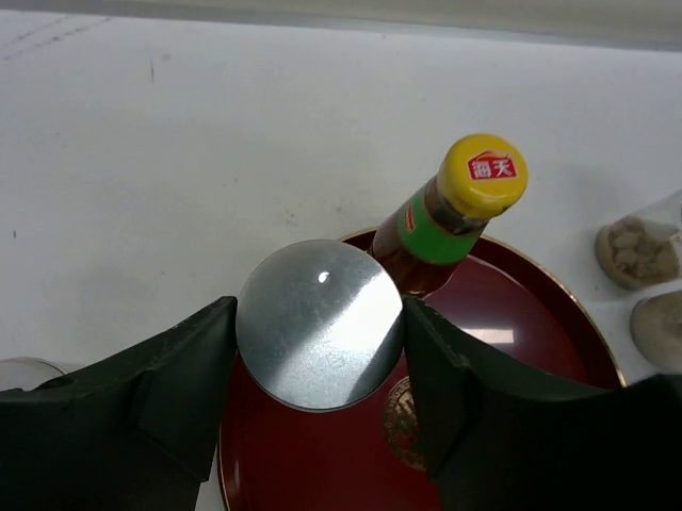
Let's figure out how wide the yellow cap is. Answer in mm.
33 mm
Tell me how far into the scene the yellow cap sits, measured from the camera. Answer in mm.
158 mm
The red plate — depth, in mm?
300 mm
